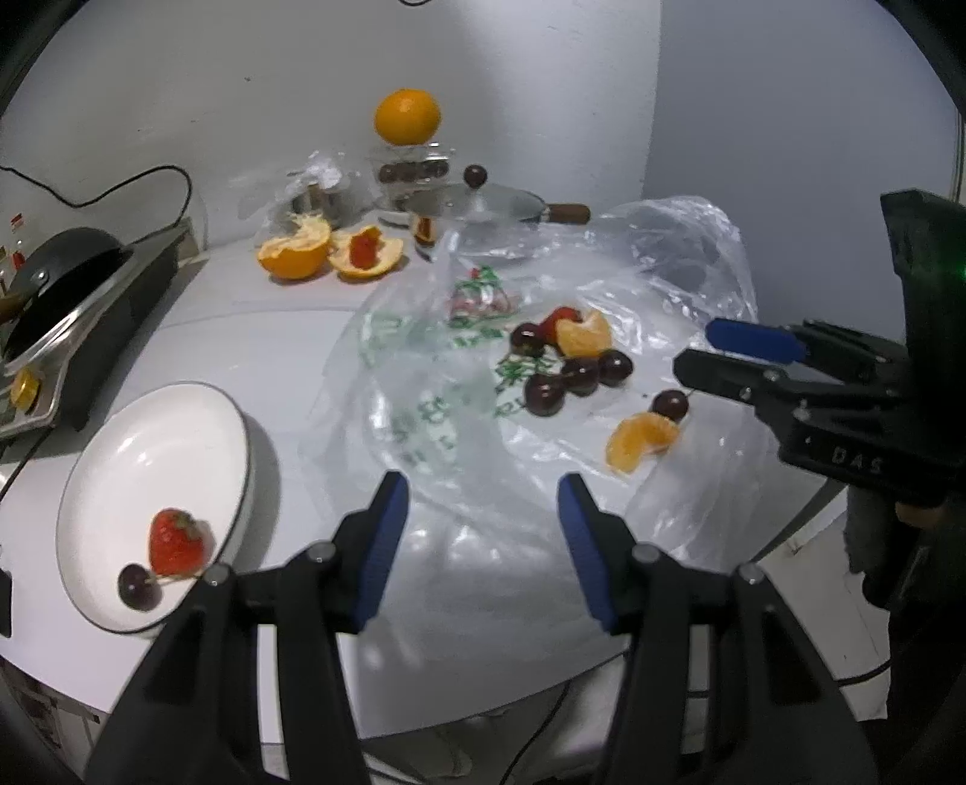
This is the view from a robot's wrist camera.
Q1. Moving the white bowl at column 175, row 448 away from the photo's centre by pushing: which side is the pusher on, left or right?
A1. right

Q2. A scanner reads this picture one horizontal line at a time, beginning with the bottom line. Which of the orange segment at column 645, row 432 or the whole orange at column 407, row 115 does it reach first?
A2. the orange segment

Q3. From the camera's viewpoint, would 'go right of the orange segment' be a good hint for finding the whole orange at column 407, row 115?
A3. no

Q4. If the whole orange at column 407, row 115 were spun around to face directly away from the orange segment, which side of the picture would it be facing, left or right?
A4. left

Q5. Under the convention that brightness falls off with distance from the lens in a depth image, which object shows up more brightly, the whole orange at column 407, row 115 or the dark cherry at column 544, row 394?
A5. the dark cherry

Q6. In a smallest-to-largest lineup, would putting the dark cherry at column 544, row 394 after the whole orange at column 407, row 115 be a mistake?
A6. yes

